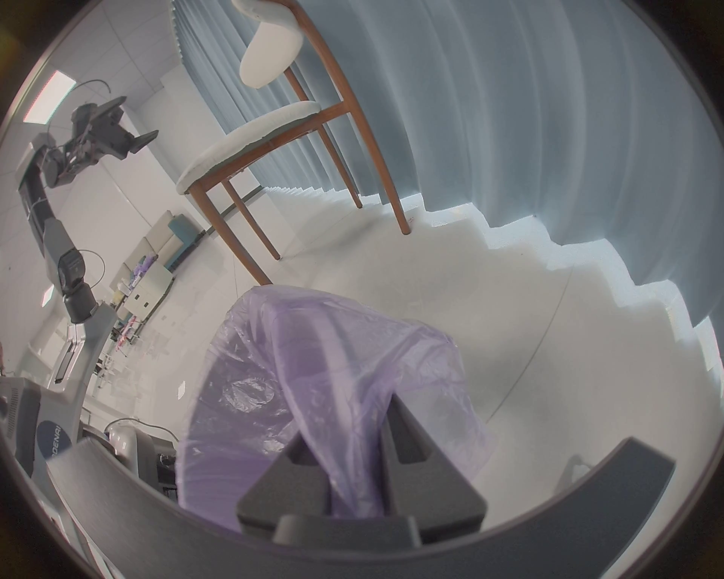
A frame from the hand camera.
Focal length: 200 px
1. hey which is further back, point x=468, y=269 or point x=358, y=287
point x=358, y=287
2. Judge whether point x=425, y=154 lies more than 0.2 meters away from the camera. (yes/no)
Yes
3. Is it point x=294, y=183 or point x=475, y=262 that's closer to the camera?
point x=475, y=262
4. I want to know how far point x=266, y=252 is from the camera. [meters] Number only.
0.944
